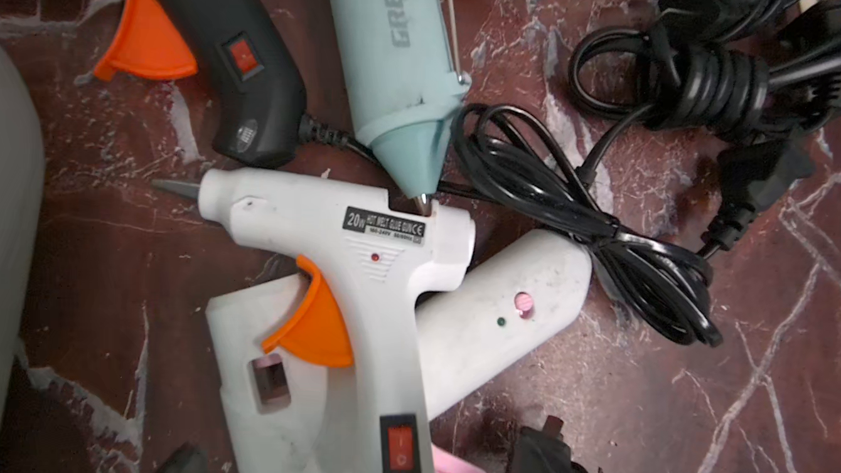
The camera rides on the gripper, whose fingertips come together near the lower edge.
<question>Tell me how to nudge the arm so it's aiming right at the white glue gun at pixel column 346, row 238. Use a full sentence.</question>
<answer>Aiming the tool tip at the white glue gun at pixel column 346, row 238 without moving forward requires 5mm to the left and 15mm up.</answer>
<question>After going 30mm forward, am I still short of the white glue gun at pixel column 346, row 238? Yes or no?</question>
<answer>yes</answer>
